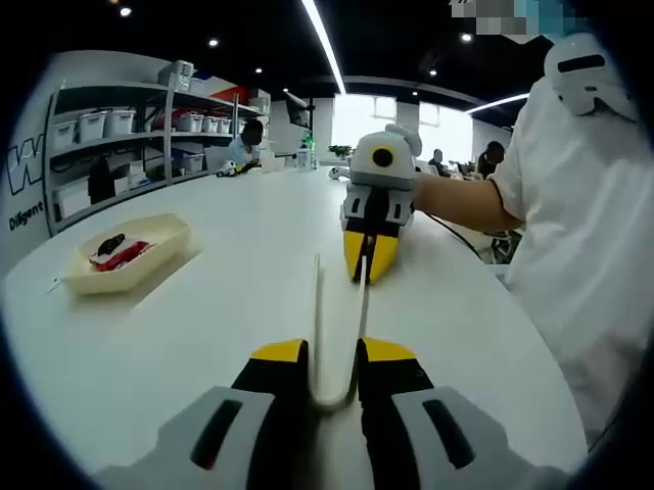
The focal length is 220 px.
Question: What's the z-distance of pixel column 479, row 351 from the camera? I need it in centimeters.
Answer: approx. 11.0cm

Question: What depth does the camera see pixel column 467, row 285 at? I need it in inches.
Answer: approx. 7.3in

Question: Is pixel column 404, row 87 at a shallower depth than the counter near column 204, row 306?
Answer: nope

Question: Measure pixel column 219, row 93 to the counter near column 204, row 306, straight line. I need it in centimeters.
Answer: approx. 438.1cm

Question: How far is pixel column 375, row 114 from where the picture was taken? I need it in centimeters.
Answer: approx. 482.6cm

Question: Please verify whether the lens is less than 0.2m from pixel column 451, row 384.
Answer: yep

